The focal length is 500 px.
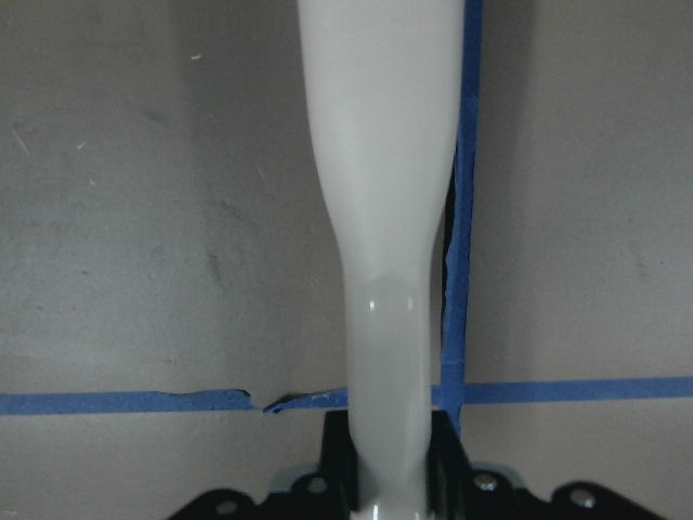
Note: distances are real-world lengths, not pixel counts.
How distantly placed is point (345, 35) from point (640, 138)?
124 mm

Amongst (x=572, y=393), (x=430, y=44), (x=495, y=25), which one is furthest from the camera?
(x=572, y=393)

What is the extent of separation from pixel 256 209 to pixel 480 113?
8.7 centimetres

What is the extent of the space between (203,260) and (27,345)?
0.081m

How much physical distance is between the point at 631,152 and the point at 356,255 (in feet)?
0.392

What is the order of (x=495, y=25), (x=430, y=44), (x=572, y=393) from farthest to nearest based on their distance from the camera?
1. (x=572, y=393)
2. (x=495, y=25)
3. (x=430, y=44)

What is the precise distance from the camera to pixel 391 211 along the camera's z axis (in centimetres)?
12.4

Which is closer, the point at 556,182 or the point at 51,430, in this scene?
the point at 556,182

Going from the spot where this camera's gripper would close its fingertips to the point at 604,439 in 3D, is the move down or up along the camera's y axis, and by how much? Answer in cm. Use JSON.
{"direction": "down", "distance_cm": 2.0}

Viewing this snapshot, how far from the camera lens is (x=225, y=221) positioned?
0.613 feet

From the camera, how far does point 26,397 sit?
208mm

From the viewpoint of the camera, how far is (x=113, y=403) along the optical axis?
0.687ft

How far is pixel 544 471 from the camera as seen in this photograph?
224 millimetres

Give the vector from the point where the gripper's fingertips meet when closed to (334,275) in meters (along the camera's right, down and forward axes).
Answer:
(-0.018, -0.052, 0.034)

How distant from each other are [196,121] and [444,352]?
0.129m

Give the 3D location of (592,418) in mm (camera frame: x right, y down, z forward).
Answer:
(105, 68, 216)

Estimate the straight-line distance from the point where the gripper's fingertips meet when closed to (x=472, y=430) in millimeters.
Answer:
71

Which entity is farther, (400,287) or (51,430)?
(51,430)

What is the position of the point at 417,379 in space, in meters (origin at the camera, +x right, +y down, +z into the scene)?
(0.018, 0.031, 0.131)

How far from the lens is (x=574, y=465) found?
0.731 ft

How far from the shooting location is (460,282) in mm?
195

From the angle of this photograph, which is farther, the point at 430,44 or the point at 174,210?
the point at 174,210

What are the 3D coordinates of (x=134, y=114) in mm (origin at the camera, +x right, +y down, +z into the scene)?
(-74, -51, 175)

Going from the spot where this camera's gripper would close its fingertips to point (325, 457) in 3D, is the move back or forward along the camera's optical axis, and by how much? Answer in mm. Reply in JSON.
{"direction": "back", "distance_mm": 32}

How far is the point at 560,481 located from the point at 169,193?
207 mm

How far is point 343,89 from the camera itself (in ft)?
0.389

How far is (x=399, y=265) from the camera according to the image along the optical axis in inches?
5.02
